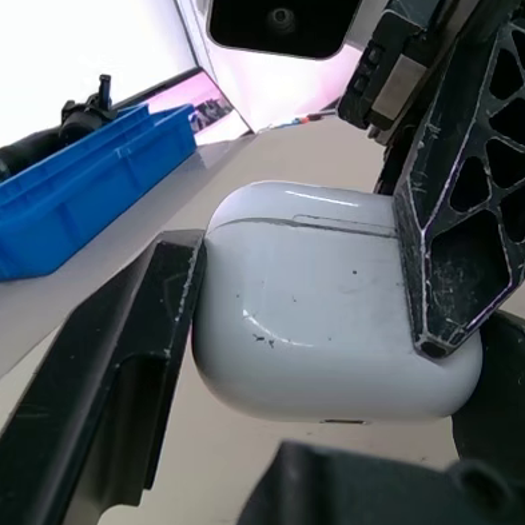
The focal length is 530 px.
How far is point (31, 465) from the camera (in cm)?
6.1
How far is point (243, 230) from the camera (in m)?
0.085
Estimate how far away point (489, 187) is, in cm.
8.1
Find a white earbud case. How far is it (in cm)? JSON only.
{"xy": [307, 334], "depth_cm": 7.6}
